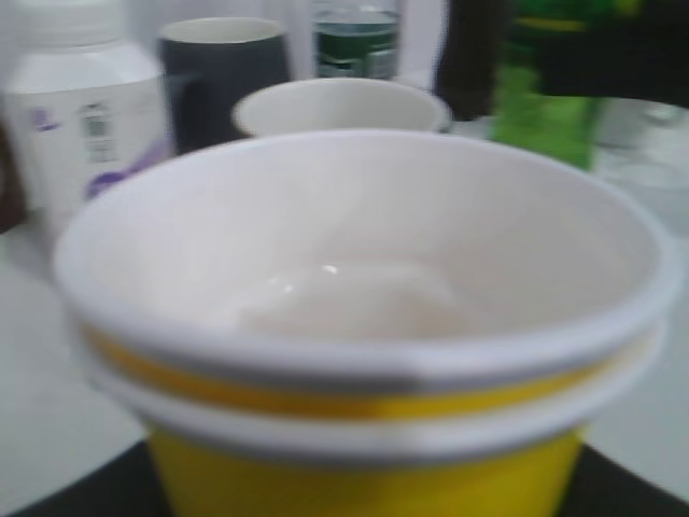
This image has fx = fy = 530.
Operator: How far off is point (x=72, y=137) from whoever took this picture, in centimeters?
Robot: Its depth is about 20.7 cm.
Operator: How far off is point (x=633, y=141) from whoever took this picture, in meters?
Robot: Roughly 0.362 m.
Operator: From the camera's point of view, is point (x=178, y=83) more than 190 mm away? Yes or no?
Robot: yes
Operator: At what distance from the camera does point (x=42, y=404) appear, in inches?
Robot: Roughly 7.3 in from the viewpoint.
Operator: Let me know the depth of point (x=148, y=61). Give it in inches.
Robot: Roughly 8.8 in from the viewpoint.
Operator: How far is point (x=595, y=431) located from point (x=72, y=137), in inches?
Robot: Roughly 8.5 in.
